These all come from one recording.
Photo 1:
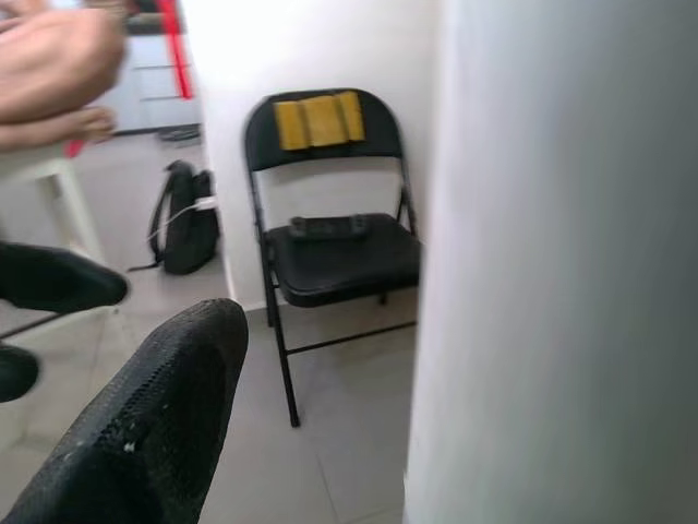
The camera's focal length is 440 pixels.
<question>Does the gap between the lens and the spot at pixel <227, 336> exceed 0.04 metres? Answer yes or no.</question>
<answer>yes</answer>
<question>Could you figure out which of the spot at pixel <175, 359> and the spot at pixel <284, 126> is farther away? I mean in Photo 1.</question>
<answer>the spot at pixel <284, 126></answer>
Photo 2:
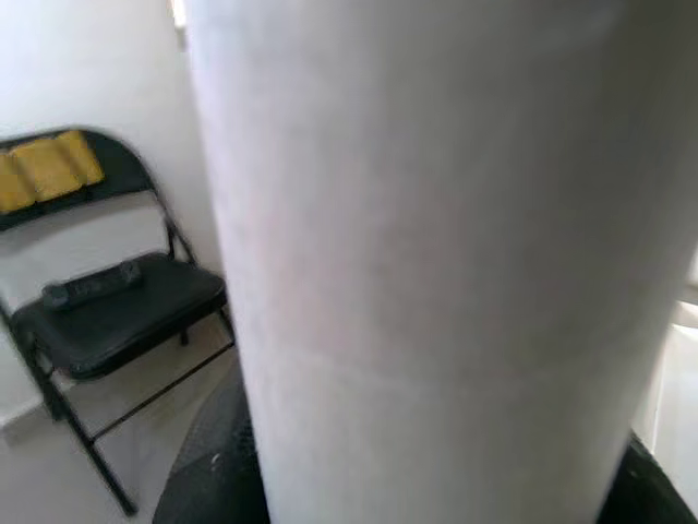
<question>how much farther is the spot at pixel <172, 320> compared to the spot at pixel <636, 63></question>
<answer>0.84 metres</answer>
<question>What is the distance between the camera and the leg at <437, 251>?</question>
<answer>0.05 metres</answer>
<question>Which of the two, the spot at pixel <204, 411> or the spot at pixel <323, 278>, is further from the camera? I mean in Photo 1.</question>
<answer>the spot at pixel <323, 278></answer>
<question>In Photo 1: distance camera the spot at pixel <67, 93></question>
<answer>0.85 metres</answer>
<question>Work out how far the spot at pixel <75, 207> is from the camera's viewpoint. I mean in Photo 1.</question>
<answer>0.93 metres</answer>
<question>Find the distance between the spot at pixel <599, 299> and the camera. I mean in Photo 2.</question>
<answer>0.05 metres</answer>
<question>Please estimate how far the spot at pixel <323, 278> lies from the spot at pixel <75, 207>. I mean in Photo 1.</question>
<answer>0.55 metres</answer>
